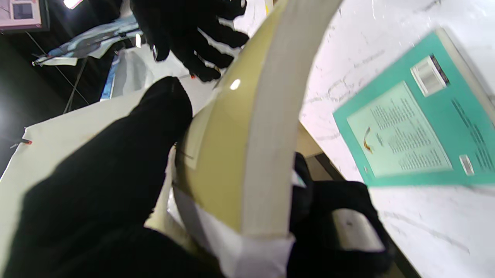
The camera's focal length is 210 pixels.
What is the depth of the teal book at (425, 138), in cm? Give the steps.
Actual size ≈ 14.1 cm
Endpoints: (382, 73), (457, 184)
Size in pixels = √((457 − 382)² + (184 − 73)²) = 134 px
Depth = focal length × actual size / size in pixels = 210 × 14.1 / 134 = 22.1 cm
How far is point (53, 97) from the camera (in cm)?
314.6
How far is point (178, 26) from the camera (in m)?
0.250
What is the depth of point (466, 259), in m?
0.233
